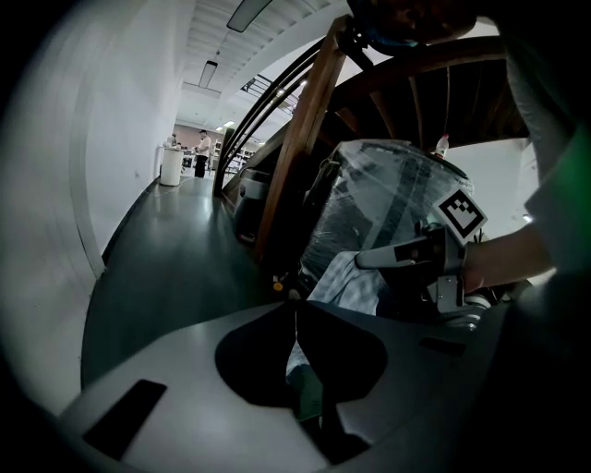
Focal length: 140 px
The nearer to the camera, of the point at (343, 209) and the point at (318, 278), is the point at (343, 209).
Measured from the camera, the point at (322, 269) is 26.9 inches away.
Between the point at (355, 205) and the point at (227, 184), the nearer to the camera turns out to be the point at (355, 205).
